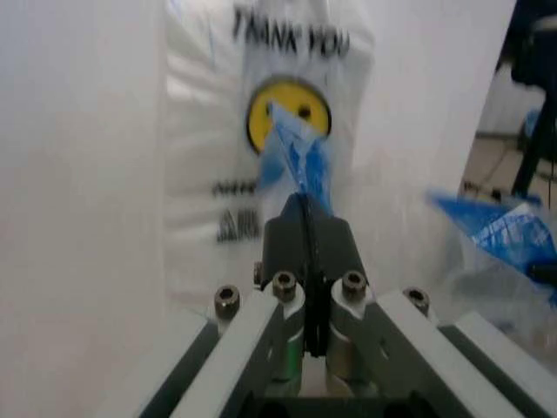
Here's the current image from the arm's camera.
- Estimate how far from the lens the spot at (76, 364) is.
A: 36 centimeters
B: 73 centimeters
C: 144 centimeters
- A
- Can you tell me whether the spot at (25, 80) or the spot at (93, 349) is closer to the camera?
A: the spot at (93, 349)
B: the spot at (25, 80)
- B
- Need to know the nearer one: the spot at (48, 324) or the spot at (442, 99).
A: the spot at (48, 324)
B: the spot at (442, 99)
- A
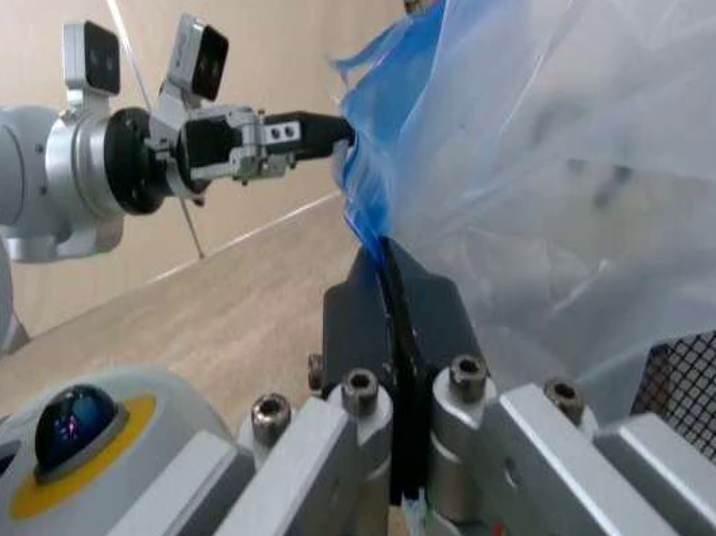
- Estimate how far from the lens the spot at (201, 320) is.
A: 78 centimeters
B: 142 centimeters
- B
- Can you tell me whether the spot at (241, 338) or the spot at (293, 57) is closer to the camera?
A: the spot at (293, 57)
B: the spot at (241, 338)
- B
- Need to know the nearer one: the spot at (262, 249) or the spot at (61, 134).
A: the spot at (61, 134)
B: the spot at (262, 249)
- A
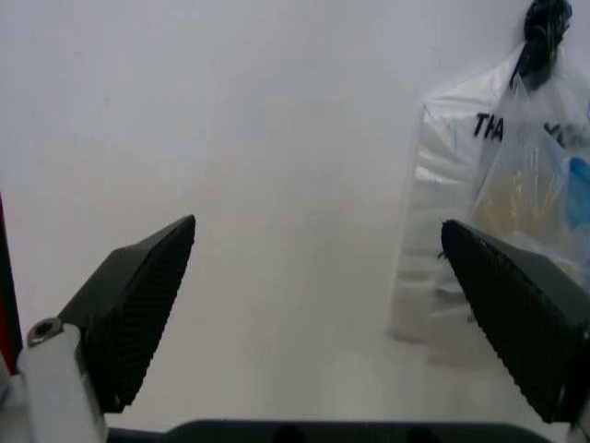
- Estimate how far from the lens the bag at (535, 175) is.
A: 13 centimeters
B: 23 centimeters
C: 43 centimeters
D: 7 centimeters
- C
